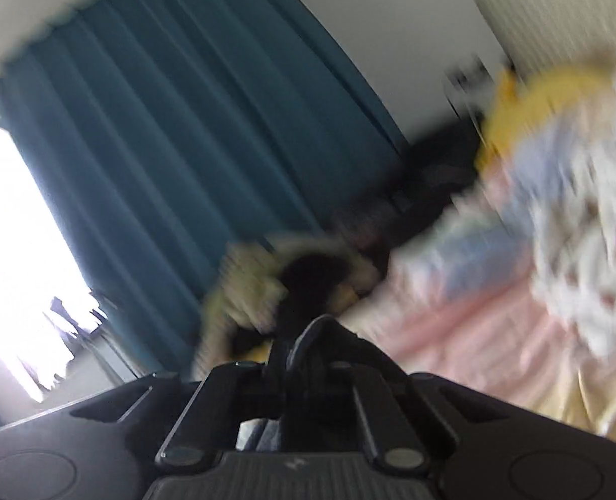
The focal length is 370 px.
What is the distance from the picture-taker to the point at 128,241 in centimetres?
151.8

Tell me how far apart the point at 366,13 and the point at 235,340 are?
151.8 centimetres

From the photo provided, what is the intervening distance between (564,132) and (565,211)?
0.179m

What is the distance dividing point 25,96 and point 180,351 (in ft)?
4.896

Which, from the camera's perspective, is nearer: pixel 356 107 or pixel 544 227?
pixel 544 227

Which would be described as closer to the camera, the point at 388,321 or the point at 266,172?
the point at 388,321

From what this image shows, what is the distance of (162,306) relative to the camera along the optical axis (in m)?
1.556

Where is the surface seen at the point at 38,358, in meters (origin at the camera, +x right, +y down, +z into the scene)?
(-1.419, 0.567, 1.547)

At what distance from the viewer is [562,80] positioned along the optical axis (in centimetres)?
57.0

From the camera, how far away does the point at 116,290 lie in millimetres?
1487

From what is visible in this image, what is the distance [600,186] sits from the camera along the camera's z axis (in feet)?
1.177

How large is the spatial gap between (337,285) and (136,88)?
129.2cm

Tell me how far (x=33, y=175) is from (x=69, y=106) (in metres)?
0.368

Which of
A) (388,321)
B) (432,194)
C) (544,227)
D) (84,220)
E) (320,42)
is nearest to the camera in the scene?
(544,227)

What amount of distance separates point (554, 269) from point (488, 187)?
15.56 inches

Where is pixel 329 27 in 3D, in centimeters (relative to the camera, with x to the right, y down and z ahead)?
(12.0, -117.2, 173.3)

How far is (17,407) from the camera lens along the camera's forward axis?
4.591 ft

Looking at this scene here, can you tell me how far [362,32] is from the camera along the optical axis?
1574 millimetres

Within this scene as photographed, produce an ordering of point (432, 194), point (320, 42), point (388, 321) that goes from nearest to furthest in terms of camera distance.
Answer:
point (388, 321) → point (432, 194) → point (320, 42)

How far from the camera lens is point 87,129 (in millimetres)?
1459

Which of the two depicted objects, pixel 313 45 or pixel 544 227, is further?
pixel 313 45

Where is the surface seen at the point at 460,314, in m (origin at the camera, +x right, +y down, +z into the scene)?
(0.208, 0.087, 0.475)

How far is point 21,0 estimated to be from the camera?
111.2 cm
